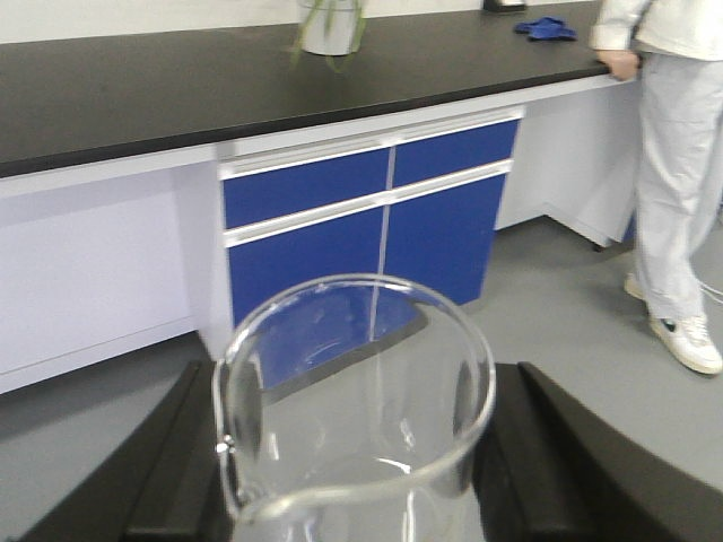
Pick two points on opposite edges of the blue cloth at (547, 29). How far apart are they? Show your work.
Actual span ~ 16.9 cm
Edges: (514, 29), (574, 29)
Apparent span = 574 - 514 = 60 px
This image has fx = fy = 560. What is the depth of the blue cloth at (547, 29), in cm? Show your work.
Depth = focal length * actual span / apparent span = 560 * 16.9 / 60 = 157.7 cm
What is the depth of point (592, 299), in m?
1.803
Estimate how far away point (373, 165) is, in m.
1.177
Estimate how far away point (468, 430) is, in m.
0.101
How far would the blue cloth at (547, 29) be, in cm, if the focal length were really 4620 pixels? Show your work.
Depth = focal length * actual span / apparent span = 4620 * 16.9 / 60 = 1301.3 cm
